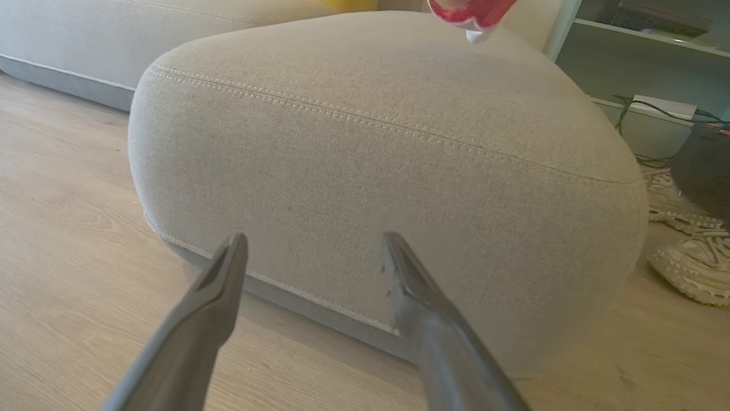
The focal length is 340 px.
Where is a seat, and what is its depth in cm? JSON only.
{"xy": [367, 136], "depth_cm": 29.8}
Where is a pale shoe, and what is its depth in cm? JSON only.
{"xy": [692, 274], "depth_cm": 64.2}
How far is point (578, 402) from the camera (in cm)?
45.4
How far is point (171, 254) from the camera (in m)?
0.599
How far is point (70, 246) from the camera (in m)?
0.587
